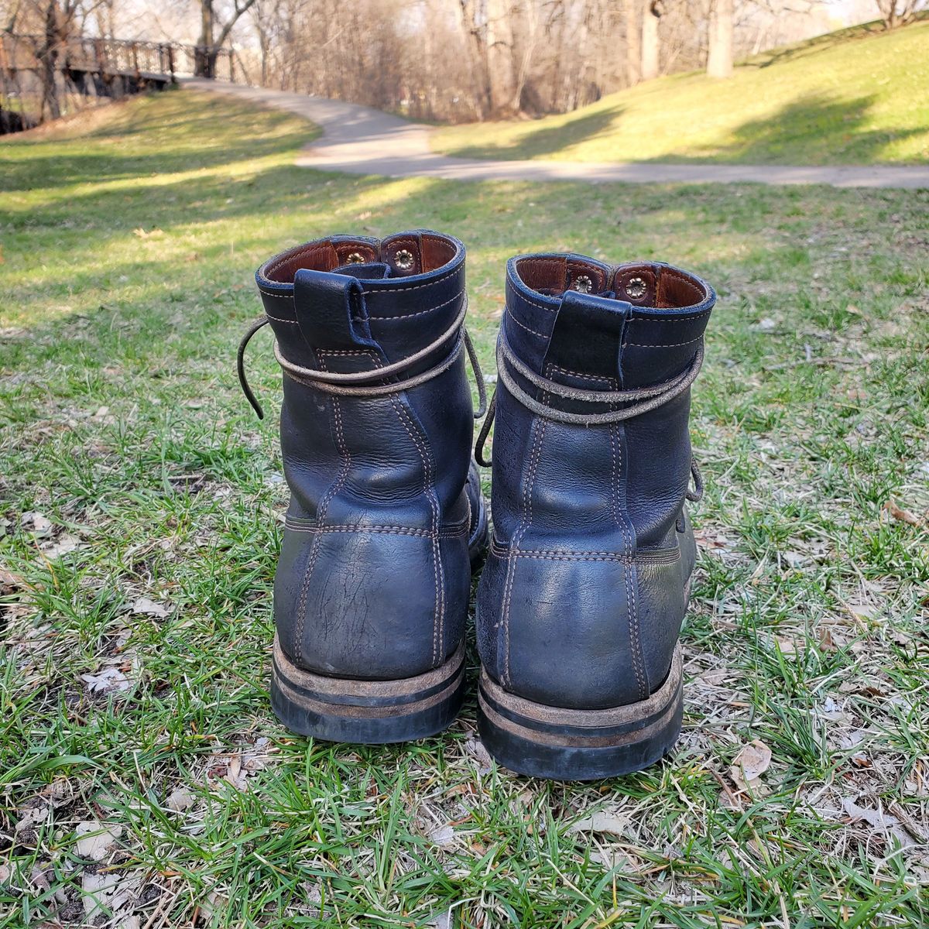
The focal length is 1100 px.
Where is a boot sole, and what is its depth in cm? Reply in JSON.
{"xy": [580, 732], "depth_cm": 43.4}
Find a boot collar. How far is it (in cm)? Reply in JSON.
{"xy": [363, 294], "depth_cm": 43.8}
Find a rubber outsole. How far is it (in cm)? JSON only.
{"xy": [373, 697], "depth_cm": 44.9}
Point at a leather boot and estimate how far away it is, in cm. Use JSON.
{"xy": [588, 515], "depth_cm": 44.9}
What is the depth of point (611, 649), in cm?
43.5
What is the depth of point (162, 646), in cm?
53.8
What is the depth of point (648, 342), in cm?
42.8
